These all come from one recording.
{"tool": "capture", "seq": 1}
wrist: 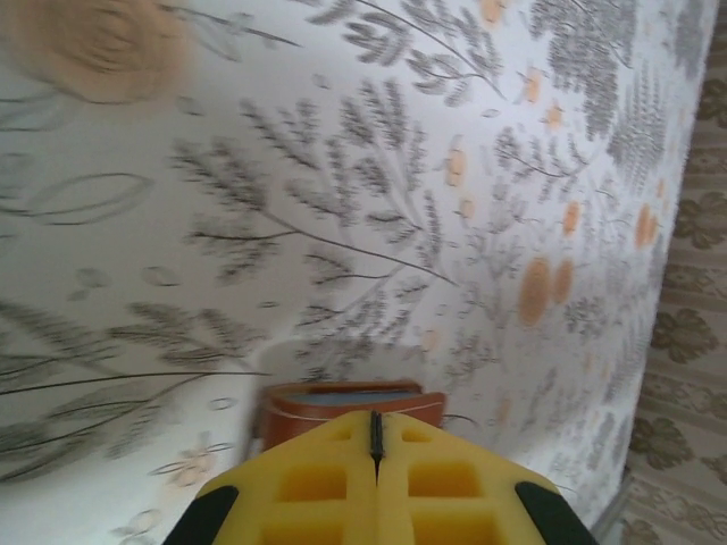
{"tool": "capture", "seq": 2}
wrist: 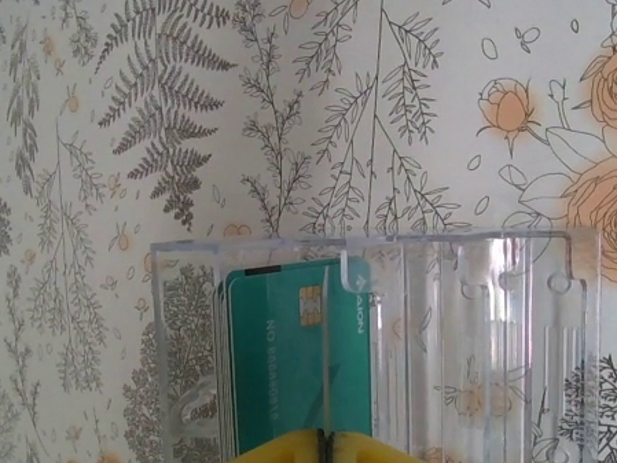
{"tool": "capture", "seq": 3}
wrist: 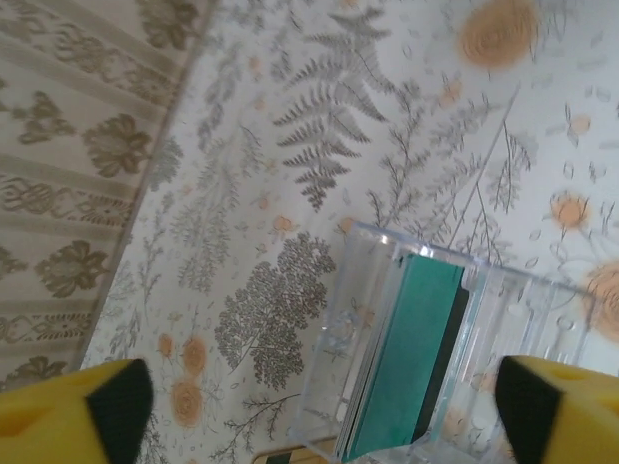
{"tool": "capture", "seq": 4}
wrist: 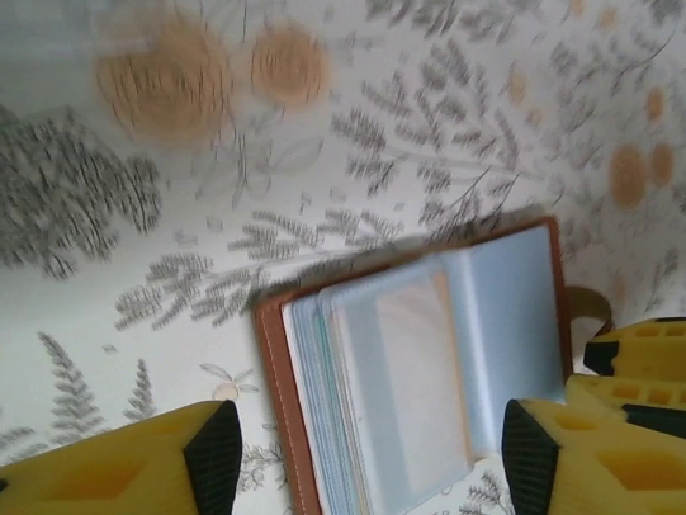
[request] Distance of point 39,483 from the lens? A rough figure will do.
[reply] 7 cm
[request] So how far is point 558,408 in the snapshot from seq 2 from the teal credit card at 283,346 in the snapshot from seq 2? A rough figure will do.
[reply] 11 cm
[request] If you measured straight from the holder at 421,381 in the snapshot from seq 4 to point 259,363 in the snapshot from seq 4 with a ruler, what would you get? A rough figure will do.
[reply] 7 cm
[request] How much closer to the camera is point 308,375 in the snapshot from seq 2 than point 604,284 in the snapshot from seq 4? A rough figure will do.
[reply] 13 cm
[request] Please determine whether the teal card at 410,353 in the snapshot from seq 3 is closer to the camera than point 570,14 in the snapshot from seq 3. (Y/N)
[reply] Y
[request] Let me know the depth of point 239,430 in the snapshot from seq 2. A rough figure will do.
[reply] 13 cm
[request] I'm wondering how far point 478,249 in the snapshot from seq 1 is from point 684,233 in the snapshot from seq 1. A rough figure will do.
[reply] 48 cm
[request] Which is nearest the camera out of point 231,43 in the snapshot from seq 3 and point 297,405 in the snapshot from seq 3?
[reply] point 297,405 in the snapshot from seq 3
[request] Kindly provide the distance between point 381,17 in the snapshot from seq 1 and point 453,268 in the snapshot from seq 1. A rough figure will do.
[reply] 9 cm
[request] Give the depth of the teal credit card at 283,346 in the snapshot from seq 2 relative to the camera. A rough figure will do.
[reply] 14 cm
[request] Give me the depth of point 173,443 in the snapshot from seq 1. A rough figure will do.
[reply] 10 cm
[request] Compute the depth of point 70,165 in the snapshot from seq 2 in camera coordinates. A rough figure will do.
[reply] 32 cm
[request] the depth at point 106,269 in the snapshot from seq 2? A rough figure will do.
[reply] 31 cm
